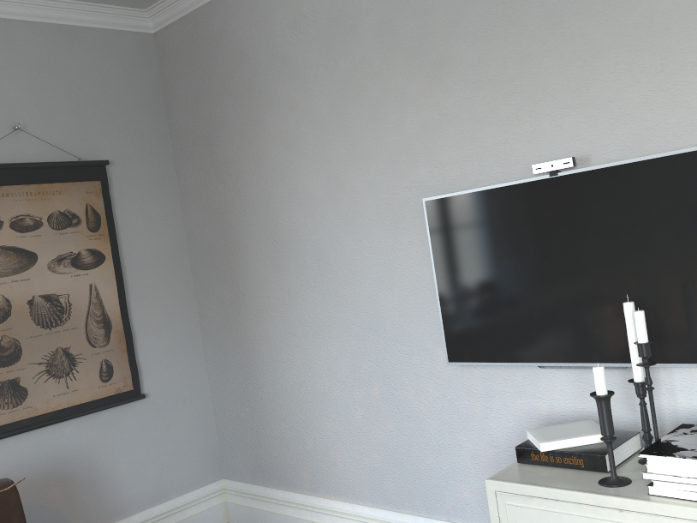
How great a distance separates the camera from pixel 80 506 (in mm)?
3366

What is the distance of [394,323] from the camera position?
9.70 feet

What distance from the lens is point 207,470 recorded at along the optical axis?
385 centimetres

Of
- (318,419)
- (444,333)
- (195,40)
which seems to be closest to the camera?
(444,333)

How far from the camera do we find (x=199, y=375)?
12.7 feet

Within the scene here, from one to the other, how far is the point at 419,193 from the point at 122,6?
1.86 m

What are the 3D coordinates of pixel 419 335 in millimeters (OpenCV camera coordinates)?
(270, 280, 2872)

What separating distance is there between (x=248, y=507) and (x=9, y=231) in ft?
5.61

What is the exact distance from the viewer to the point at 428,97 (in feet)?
8.88

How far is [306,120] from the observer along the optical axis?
3.15 meters

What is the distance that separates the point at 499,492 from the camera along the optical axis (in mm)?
2063

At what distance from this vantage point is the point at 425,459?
115 inches

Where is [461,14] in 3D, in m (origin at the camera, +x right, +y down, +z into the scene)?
(0.38, -0.84, 2.57)

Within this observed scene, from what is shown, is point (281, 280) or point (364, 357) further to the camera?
point (281, 280)

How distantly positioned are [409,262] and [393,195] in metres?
0.26

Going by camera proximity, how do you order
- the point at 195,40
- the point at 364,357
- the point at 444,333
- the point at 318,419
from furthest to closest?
the point at 195,40 > the point at 318,419 > the point at 364,357 > the point at 444,333

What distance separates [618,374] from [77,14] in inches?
112

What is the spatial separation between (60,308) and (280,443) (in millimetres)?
1167

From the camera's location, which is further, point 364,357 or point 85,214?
point 85,214

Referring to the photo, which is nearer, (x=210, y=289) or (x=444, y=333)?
(x=444, y=333)

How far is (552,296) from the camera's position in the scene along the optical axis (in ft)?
7.93

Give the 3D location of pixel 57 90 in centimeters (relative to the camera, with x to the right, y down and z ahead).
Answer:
(-133, -78, 346)

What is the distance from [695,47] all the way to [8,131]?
2.71m
